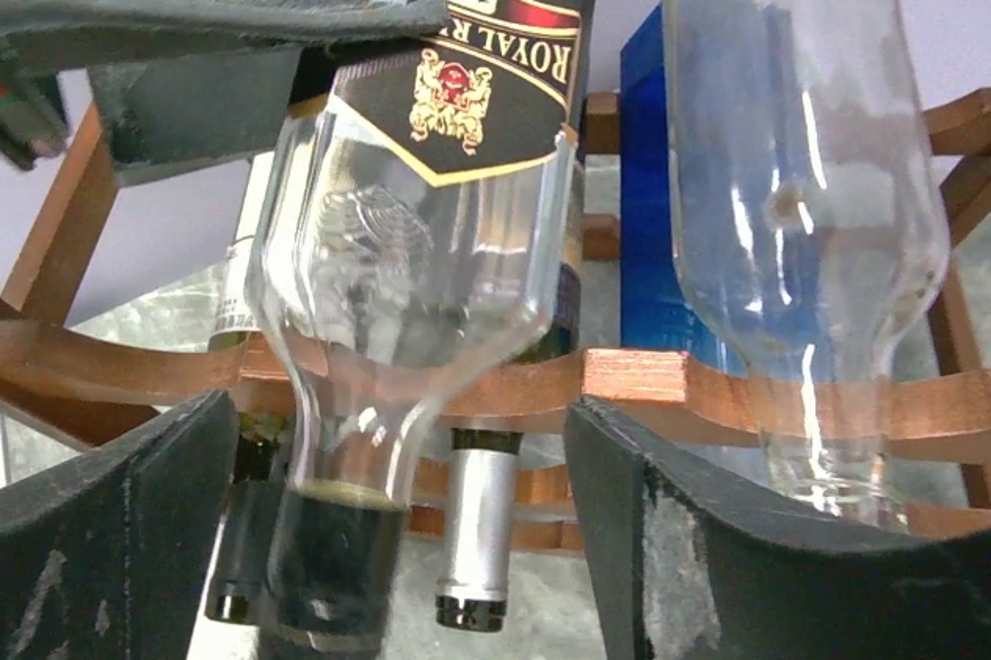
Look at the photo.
Which side edge of the image is the labelled bottle at (250, 496) not nearer to than the wine bottle at (485, 452), right or left? Answer: Right.
Suppose a straight sweep across the picture passes the wine bottle at (485, 452) and then the labelled bottle at (250, 496). Does it end on the left or right side? Answer: Left.
Splitting the photo down the middle, which half would be wrong to throw away if the part of the wine rack at (988, 420) is needed, right or left? Answer: Right.
